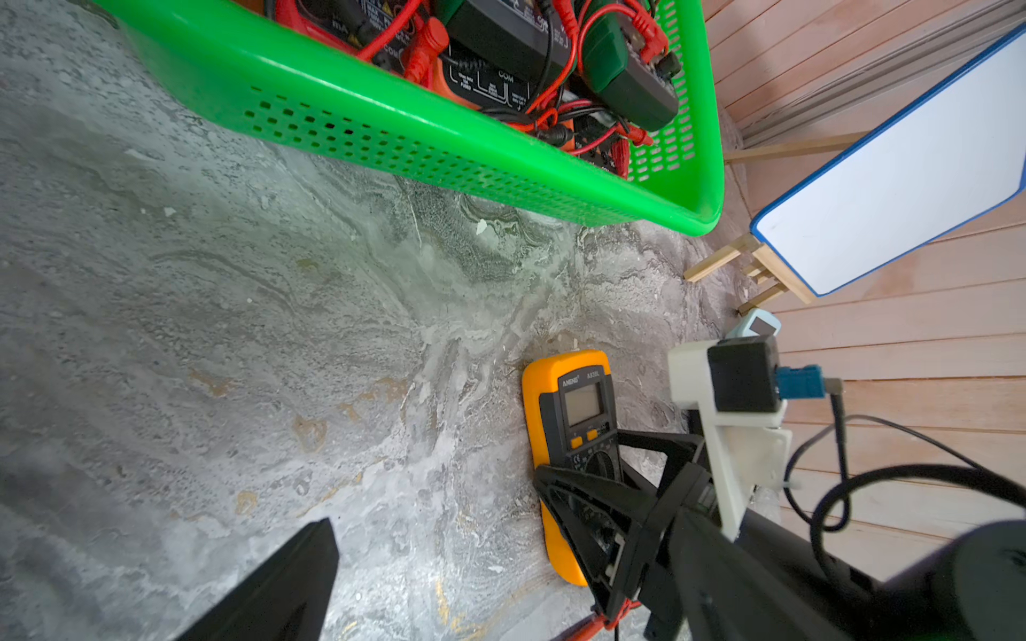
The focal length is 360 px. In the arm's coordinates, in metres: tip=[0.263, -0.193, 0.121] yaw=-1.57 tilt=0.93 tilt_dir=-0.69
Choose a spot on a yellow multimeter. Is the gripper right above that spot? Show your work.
Yellow multimeter: at (568, 381)
Going straight down, the gripper lands at: (361, 473)
Offset right in the image ≈ 0.121 m
Offset up in the image ≈ 0.044 m
Image right, in the arm's axes = (cos(yaw), sin(yaw)) = (cos(-1.57), sin(-1.57)) = (0.001, -1.000)
Image up, in the arm's axes = (-sin(yaw), cos(yaw)) = (1.000, 0.001)
Move = offset right * image right + offset up * image up = 0.121 * (0.001, -1.000) + 0.044 * (1.000, 0.001) = (0.044, -0.121) m
Target = tip + move = (0.263, -0.193) + (0.044, -0.121) = (0.307, -0.314) m
Distance to move = sqrt(0.044^2 + (-0.121)^2) = 0.129 m
Lined up (within 0.02 m)? 0.129 >= 0.02, so no
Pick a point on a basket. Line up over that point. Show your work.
Basket: at (283, 90)
Going straight down, the gripper lands at: (361, 473)
Offset right in the image ≈ -0.058 m
Offset up in the image ≈ 0.103 m
Image right, in the arm's axes = (cos(yaw), sin(yaw)) = (cos(-1.57), sin(-1.57)) = (0.001, -1.000)
Image up, in the arm's axes = (-sin(yaw), cos(yaw)) = (1.000, 0.001)
Move = offset right * image right + offset up * image up = -0.058 * (0.001, -1.000) + 0.103 * (1.000, 0.001) = (0.103, 0.058) m
Target = tip + move = (0.263, -0.193) + (0.103, 0.058) = (0.366, -0.135) m
Distance to move = sqrt(0.103^2 + 0.058^2) = 0.118 m
Lined up before moving (within 0.02 m)? 0.118 >= 0.02, so no
